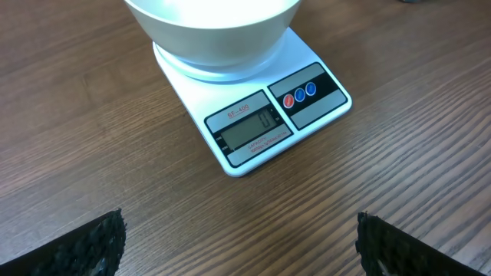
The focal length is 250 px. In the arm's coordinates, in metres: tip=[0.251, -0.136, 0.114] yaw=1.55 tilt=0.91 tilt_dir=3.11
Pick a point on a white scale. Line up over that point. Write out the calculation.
White scale: pixel (256, 111)
Going straight down, the gripper lands at: (241, 244)
Gap right in the picture ≈ 0.013 m
Gap up in the picture ≈ 0.118 m
Picture right, in the arm's axes = (cos(yaw), sin(yaw)) = (cos(1.55), sin(1.55)) = (0.021, 1.000)
Picture up, in the arm's axes = (-sin(yaw), cos(yaw)) = (-1.000, 0.021)
Move = gap right * picture right + gap up * picture up = 0.013 * (0.021, 1.000) + 0.118 * (-1.000, 0.021) = (-0.118, 0.015) m
Goal = tip + move = (0.251, -0.136) + (-0.118, 0.015) = (0.133, -0.121) m
Distance to move = sqrt((-0.118)^2 + 0.015^2) = 0.119 m
Already lined up (within 0.02 m)? 0.119 >= 0.02, so no
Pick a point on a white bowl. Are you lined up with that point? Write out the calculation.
White bowl: pixel (217, 33)
Going straight down, the gripper lands at: (241, 244)
Gap right in the picture ≈ -0.021 m
Gap up in the picture ≈ 0.133 m
Picture right, in the arm's axes = (cos(yaw), sin(yaw)) = (cos(1.55), sin(1.55)) = (0.021, 1.000)
Picture up, in the arm's axes = (-sin(yaw), cos(yaw)) = (-1.000, 0.021)
Move = gap right * picture right + gap up * picture up = -0.021 * (0.021, 1.000) + 0.133 * (-1.000, 0.021) = (-0.133, -0.018) m
Goal = tip + move = (0.251, -0.136) + (-0.133, -0.018) = (0.118, -0.154) m
Distance to move = sqrt((-0.133)^2 + (-0.018)^2) = 0.134 m
Lined up (within 0.02 m)? 0.134 >= 0.02, so no
